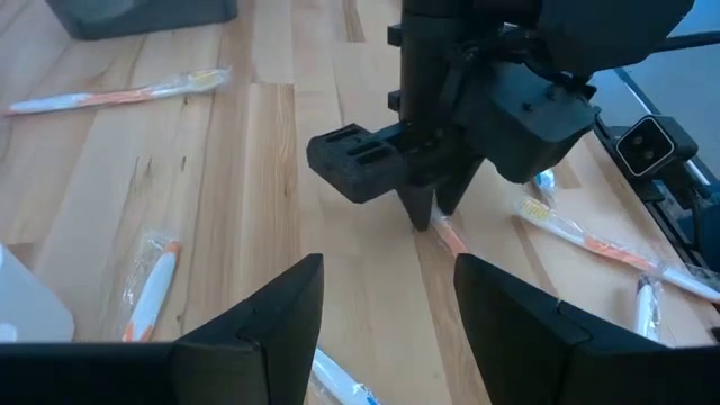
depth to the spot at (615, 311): 272 mm
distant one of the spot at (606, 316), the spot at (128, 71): the spot at (128, 71)
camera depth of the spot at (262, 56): 397 mm
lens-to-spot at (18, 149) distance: 289 mm
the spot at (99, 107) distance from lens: 326 mm
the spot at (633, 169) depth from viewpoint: 347 mm
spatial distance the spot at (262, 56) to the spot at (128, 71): 132 mm
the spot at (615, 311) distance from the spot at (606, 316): 10 mm
